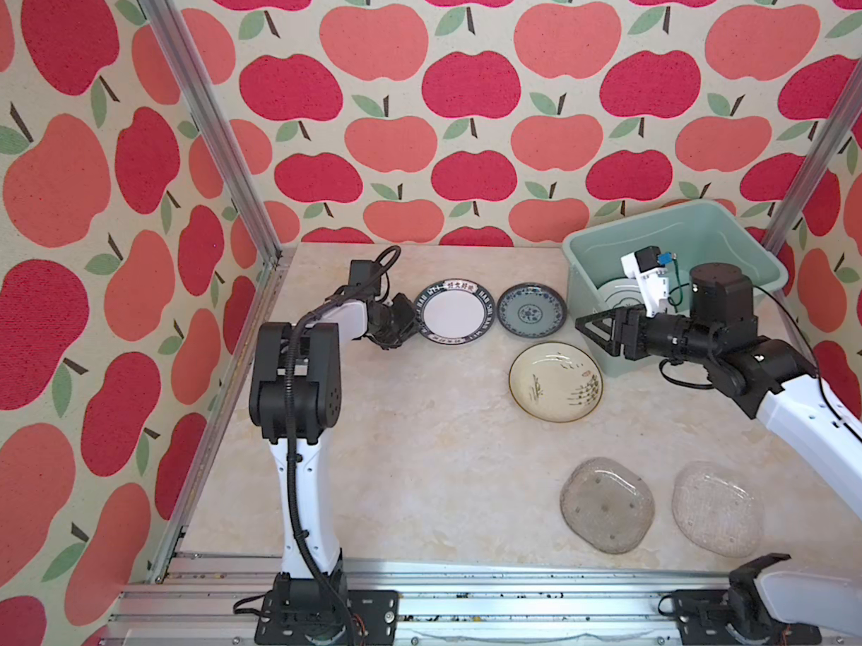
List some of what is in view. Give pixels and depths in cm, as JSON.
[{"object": "clear glass plate", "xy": [717, 507], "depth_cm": 85.7}, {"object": "grey glass plate", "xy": [606, 505], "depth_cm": 86.4}, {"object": "small blue patterned plate", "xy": [532, 310], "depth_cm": 111.6}]
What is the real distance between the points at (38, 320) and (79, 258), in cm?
10.4
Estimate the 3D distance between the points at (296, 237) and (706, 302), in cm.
98.4
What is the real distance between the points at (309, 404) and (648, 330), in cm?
42.6
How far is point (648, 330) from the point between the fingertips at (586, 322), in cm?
10.7
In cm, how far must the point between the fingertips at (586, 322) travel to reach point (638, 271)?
11.4
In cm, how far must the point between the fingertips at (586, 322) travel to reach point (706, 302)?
19.2
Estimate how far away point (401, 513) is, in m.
0.857
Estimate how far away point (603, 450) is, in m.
0.924
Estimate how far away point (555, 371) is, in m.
1.025
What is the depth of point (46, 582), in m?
0.649
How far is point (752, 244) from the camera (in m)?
0.983
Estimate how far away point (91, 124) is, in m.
0.713
